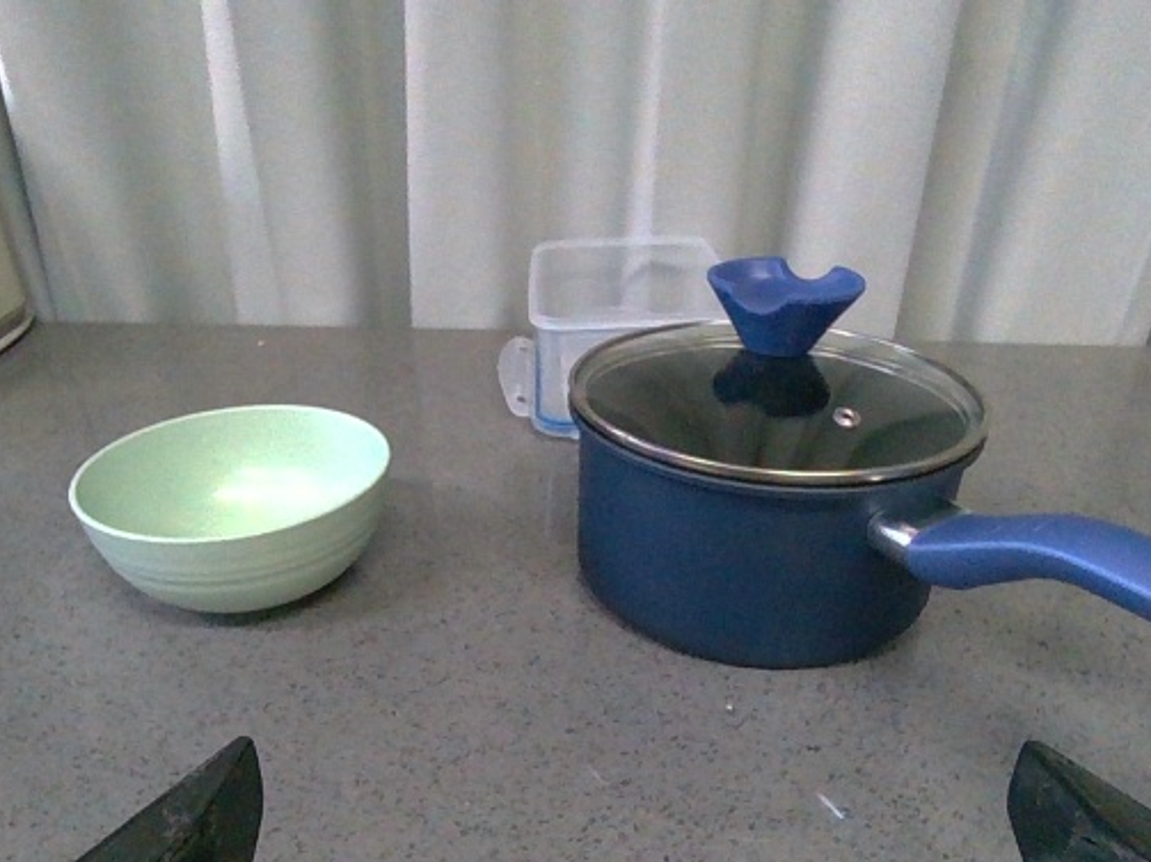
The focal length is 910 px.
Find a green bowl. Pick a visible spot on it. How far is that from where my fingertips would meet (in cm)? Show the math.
Where the fingertips would meet: pixel (614, 764), depth ≈ 10.0 cm
Green bowl: pixel (229, 508), depth ≈ 45.2 cm
Forward = object depth - fingertip depth = 45.2 - 10.0 = 35.2 cm
Right of the fingertips ≈ -16.4 cm
Down from the fingertips ≈ -4.8 cm
Total distance = √(forward² + right² + down²) = √(35.2² + (-16.4)² + (-4.8)²) = 39.1 cm
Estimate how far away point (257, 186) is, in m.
0.71
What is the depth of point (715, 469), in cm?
32.4
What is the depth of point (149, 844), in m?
0.08
